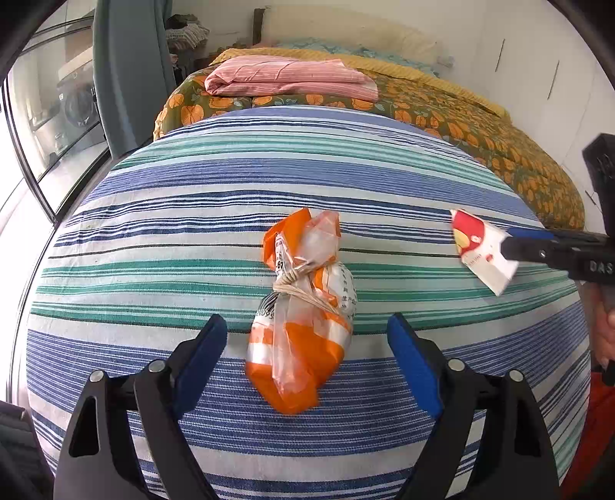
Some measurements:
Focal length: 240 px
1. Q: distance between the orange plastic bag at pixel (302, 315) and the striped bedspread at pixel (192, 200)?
Approximately 0.147 m
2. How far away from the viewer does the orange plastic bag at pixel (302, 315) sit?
Approximately 0.096 m
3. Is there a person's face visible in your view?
No, there isn't.
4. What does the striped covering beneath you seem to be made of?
Woven fabric.
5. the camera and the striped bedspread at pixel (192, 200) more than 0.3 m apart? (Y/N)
N
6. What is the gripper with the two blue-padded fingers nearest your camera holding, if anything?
Nothing; its fingers are open.
